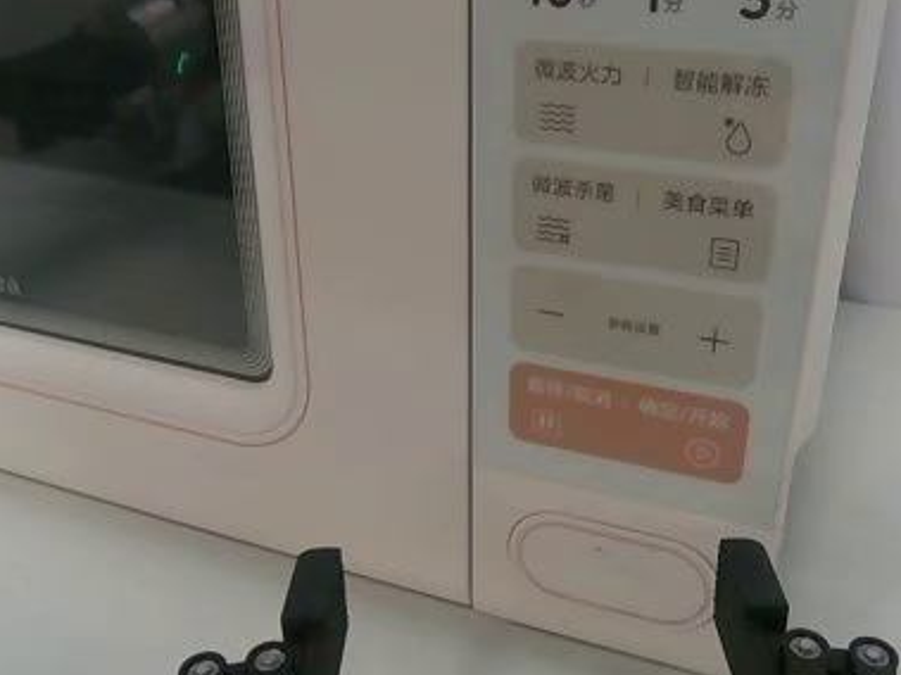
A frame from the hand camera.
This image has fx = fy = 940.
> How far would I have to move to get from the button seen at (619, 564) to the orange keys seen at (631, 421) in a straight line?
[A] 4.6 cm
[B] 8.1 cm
A
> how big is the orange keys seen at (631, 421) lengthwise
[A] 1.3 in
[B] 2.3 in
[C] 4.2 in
B
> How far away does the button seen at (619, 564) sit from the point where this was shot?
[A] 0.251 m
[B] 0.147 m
A
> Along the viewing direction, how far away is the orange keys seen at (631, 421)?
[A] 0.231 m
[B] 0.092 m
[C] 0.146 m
A
